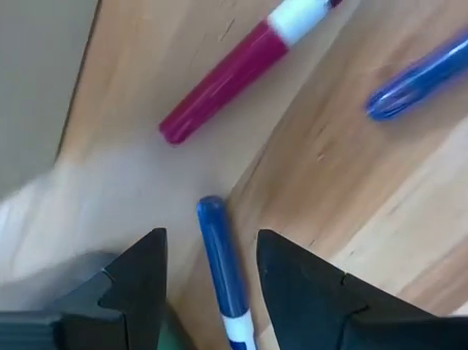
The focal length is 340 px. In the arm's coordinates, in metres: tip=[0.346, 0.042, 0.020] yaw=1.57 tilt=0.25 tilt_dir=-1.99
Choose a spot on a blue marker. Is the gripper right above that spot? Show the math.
Blue marker: pixel (218, 271)
Going straight down, the gripper lands at: (222, 236)
Error right in the image ~ -0.001 m
Error up in the image ~ -0.014 m
Image right, in the arm's axes = (cos(yaw), sin(yaw)) = (cos(1.57), sin(1.57)) = (0.001, 1.000)
Image up, in the arm's axes = (-sin(yaw), cos(yaw)) = (-1.000, 0.001)
Move = error right * image right + error up * image up = -0.001 * (0.001, 1.000) + (-0.014) * (-1.000, 0.001) = (0.014, -0.001) m
Target = tip + move = (0.346, 0.042) + (0.014, -0.001) = (0.360, 0.041) m
Distance to move = sqrt(0.014**2 + (-0.001)**2) = 0.014 m
Lined up (within 0.02 m)? 0.014 < 0.02, so yes
